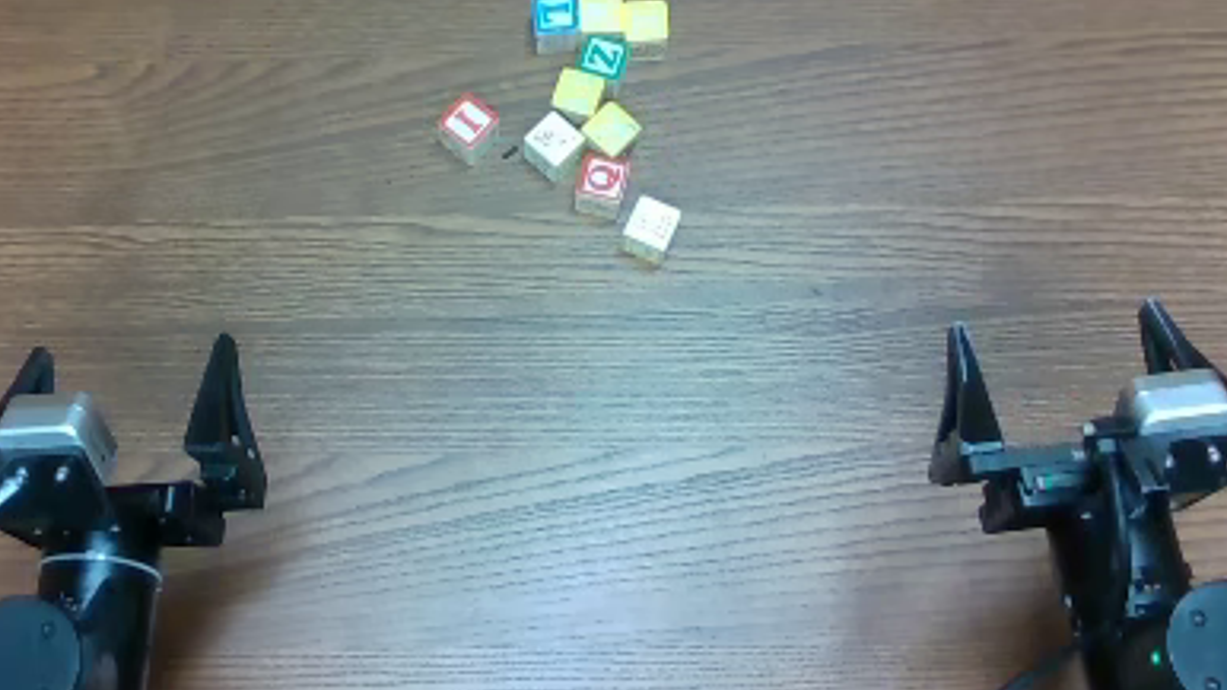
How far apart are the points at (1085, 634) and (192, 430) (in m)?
0.43
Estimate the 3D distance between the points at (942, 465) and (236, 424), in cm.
35.6
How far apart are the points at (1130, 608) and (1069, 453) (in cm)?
7.3
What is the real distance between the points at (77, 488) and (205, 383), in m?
0.08
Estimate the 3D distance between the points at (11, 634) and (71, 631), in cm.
2.5
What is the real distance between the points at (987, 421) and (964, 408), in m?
0.01
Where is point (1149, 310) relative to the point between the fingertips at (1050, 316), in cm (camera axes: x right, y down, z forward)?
4.6, -0.4, -1.0
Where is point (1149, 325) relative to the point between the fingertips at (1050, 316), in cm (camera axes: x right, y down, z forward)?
4.7, 0.5, -0.6
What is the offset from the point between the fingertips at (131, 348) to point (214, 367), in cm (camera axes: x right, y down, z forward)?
5.0, 0.8, -3.2
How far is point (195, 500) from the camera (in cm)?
73.6
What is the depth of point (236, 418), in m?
0.75
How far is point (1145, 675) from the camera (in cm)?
60.9
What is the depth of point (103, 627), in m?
0.68
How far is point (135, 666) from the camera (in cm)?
68.5
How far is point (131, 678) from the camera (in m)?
0.68
